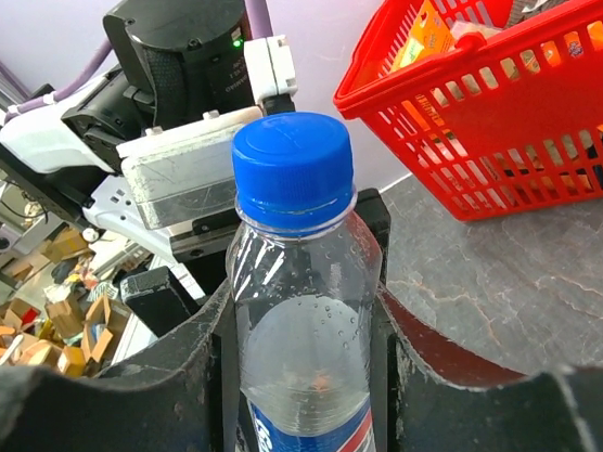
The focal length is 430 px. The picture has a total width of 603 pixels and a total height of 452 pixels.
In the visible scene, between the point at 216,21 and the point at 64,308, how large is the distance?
324.6 centimetres

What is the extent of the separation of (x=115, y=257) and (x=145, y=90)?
4.190 ft

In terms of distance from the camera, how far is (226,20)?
0.633ft

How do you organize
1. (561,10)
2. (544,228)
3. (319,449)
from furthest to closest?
1. (544,228)
2. (561,10)
3. (319,449)

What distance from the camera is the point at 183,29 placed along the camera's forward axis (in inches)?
7.53

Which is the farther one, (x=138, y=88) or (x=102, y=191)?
(x=102, y=191)

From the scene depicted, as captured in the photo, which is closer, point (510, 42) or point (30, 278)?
point (510, 42)

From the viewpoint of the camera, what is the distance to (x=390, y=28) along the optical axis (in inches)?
21.46

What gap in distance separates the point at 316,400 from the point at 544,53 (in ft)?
1.126

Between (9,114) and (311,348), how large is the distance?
428 mm

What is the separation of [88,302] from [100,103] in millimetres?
3343

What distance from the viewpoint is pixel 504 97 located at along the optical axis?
37.5cm

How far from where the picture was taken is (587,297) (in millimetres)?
388

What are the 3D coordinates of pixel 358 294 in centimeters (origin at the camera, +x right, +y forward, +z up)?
(1.6, 11.8, -1.9)

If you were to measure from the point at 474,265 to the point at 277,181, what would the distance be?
1.489 ft

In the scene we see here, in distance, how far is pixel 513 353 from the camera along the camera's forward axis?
0.397 meters

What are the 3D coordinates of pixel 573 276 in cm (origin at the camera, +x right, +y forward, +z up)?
(26.9, 41.0, -5.1)

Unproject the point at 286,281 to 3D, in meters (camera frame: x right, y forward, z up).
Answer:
(-0.004, 0.113, -0.015)

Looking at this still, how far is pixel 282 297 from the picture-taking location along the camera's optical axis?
4.52 inches

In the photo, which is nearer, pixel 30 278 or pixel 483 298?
pixel 483 298

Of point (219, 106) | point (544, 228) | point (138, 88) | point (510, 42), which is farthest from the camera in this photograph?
point (544, 228)

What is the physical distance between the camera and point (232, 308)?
11.9 cm

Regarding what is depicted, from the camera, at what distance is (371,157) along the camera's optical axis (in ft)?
2.456
